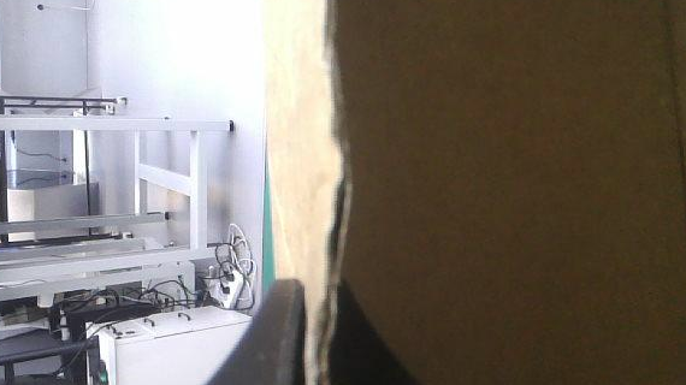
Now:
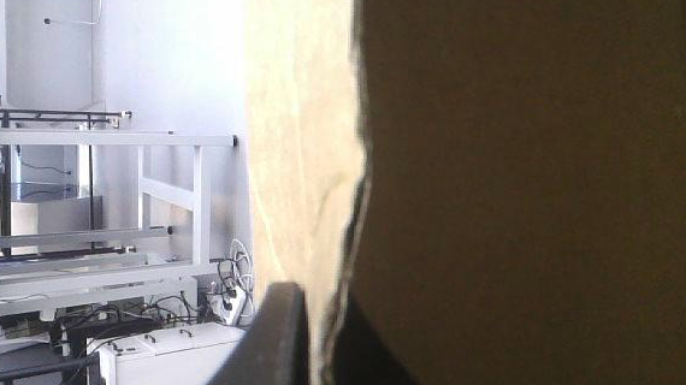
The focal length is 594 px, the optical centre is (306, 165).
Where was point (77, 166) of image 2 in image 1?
[73, 152]
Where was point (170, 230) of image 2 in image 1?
[167, 215]
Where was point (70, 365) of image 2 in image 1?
[69, 348]
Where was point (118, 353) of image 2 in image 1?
[117, 336]
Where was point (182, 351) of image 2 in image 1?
[181, 334]
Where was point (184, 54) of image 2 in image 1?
[179, 39]
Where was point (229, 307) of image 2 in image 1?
[227, 291]
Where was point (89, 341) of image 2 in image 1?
[88, 325]
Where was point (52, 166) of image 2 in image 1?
[47, 153]
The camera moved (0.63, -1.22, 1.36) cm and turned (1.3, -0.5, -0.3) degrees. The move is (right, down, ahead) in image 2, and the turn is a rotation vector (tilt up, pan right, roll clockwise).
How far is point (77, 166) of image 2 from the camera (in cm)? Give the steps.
In image 1: (73, 152)
Lens distortion: small
Without the rotation = (73, 152) rotated by (-1.3, 0.5, 0.3) degrees = (79, 164)
Parallax in x = 79 - 77 = 2 px, too small to triangulate
Depth ≈ 466.5 cm
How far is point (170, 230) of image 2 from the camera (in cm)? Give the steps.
In image 1: (167, 215)
Lens distortion: small
Without the rotation = (167, 215) rotated by (-1.3, 0.5, 0.3) degrees = (172, 228)
Parallax in x = 172 - 170 = 2 px, too small to triangulate
Depth ≈ 386.2 cm
